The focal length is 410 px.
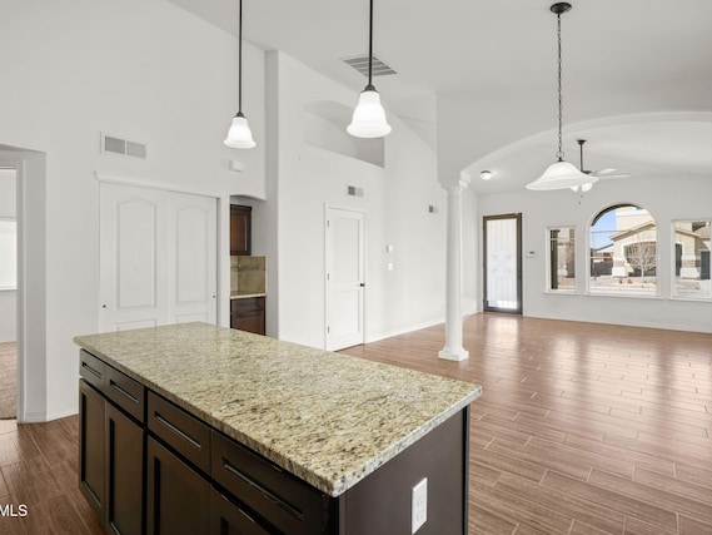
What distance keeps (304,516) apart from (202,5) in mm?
4932

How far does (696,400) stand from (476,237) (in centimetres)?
690

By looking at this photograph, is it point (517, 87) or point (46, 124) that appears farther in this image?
point (517, 87)

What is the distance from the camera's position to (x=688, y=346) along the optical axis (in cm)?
671

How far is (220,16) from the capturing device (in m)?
4.45

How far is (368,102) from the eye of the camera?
7.48ft

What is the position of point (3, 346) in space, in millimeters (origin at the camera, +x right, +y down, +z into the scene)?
(-5493, 1227, 6146)

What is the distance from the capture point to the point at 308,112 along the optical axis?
640 centimetres

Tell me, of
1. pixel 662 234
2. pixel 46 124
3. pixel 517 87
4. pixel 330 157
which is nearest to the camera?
pixel 46 124

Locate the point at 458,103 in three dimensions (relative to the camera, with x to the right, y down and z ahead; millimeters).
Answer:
(1370, -2203, 5555)

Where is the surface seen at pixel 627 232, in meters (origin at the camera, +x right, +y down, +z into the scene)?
(5.71, -0.74, 8.85)

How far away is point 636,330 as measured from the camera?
822 cm

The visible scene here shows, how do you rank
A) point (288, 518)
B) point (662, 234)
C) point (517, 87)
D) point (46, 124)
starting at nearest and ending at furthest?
point (288, 518), point (46, 124), point (517, 87), point (662, 234)

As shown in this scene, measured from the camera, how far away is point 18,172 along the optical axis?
3.38 m

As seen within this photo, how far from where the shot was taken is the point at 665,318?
836cm

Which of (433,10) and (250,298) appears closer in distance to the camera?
(433,10)

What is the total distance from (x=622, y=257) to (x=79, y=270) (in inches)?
383

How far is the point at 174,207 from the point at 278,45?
2420 millimetres

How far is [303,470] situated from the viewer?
910 millimetres

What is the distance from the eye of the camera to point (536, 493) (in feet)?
8.18

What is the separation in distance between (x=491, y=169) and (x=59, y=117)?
7.72 meters

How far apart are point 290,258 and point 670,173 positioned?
7667 mm

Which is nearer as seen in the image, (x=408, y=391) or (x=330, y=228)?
(x=408, y=391)
